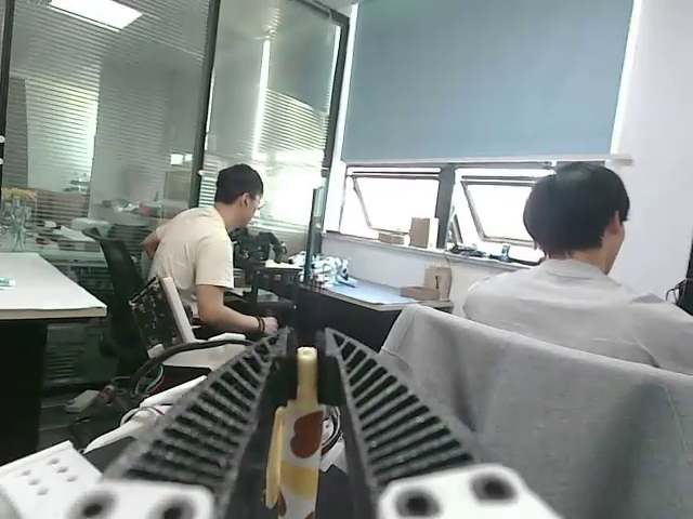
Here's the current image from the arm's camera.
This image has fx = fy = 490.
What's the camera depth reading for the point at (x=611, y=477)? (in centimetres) 59.1
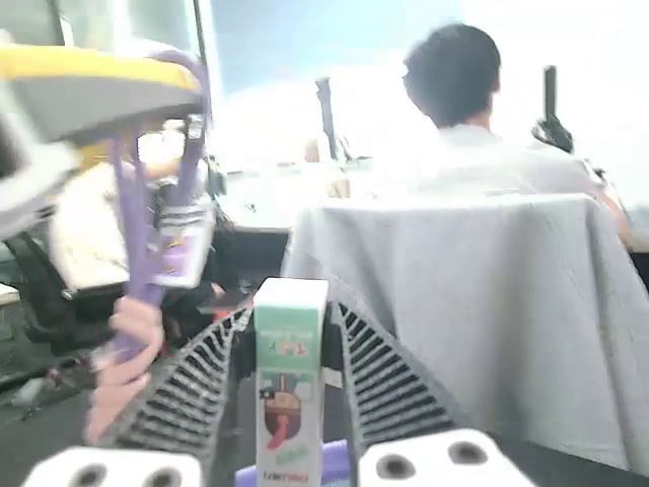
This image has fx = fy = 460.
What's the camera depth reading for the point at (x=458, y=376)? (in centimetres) 64.3
